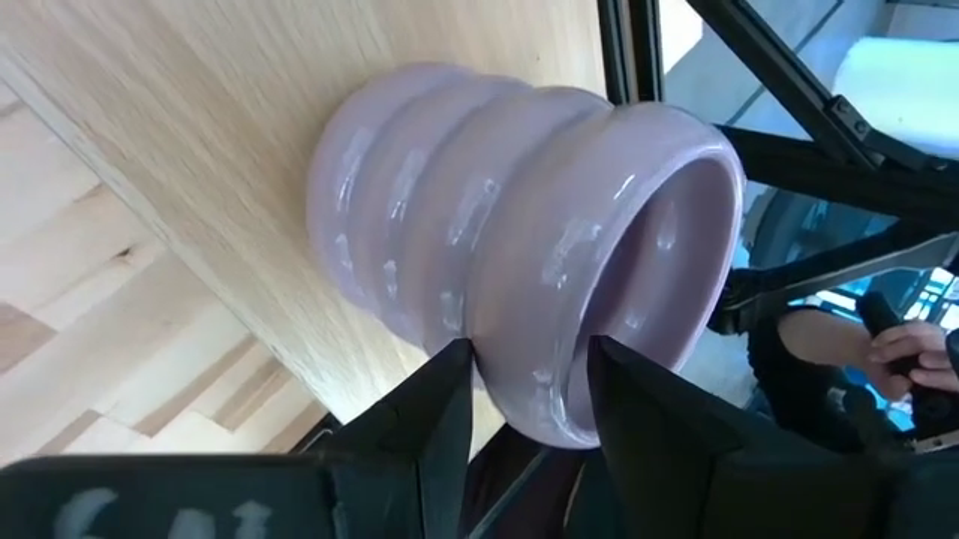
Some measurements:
- gripper line-up move for the lavender mug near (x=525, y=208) (cm; count right and up as positive): (+0, +3)
